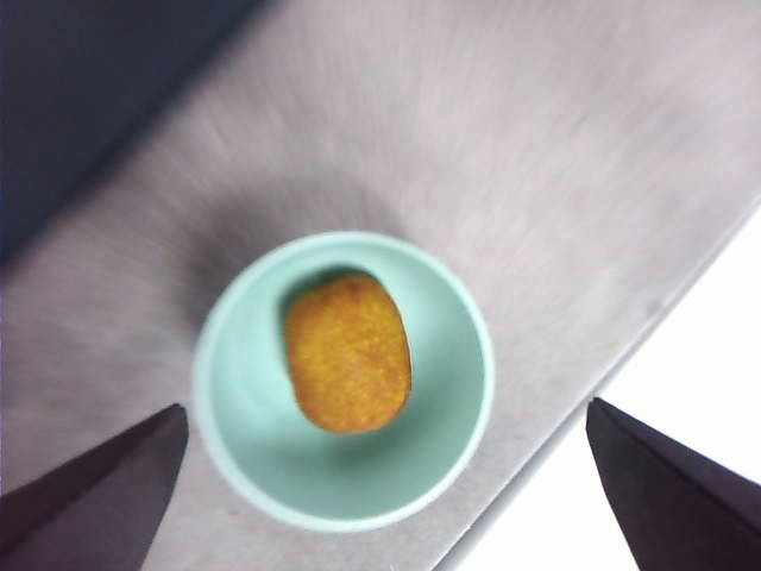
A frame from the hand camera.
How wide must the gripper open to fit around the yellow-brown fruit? 0.055 meters
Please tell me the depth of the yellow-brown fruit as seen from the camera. 0.231 meters
